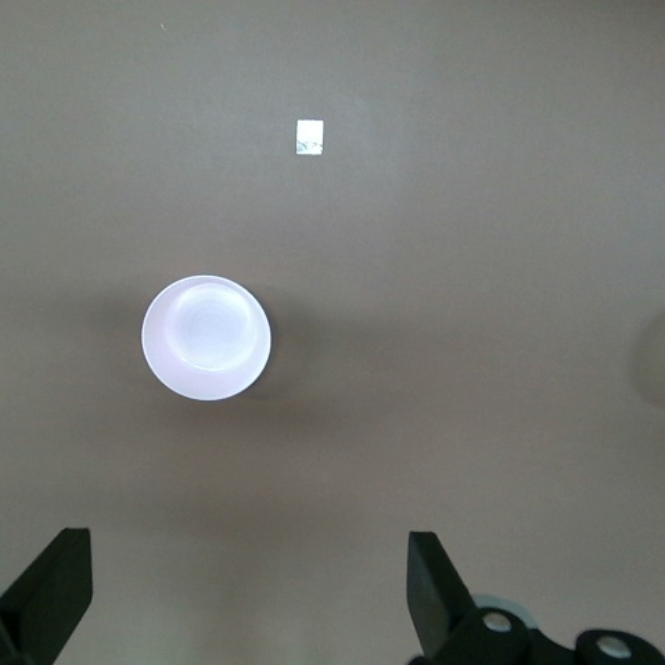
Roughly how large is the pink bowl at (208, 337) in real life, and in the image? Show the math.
Real size ≈ 12.5 cm
Edges: (160, 292), (251, 383)
Size in pixels = √((251 - 160)² + (383 - 292)²) = 129 px
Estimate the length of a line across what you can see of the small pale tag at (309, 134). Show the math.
Real size ≈ 3.1 cm
Edges: (309, 119), (309, 154)
Size in pixels = 154 - 119 = 35 px
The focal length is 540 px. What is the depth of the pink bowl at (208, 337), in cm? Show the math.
Depth = focal length × real size / size in pixels = 540 × 12.5 / 129 = 52.3 cm
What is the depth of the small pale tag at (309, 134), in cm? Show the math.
Depth = focal length × real size / size in pixels = 540 × 3.1 / 35 = 47.8 cm
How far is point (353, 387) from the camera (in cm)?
56.1
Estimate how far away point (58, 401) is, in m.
0.555
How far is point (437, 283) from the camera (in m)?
0.535
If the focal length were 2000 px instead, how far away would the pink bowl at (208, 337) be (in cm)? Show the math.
Depth = focal length × real size / size in pixels = 2000 × 12.5 / 129 = 193.8 cm
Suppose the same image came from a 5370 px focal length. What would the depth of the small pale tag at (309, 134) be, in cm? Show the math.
Depth = focal length × real size / size in pixels = 5370 × 3.1 / 35 = 475.6 cm
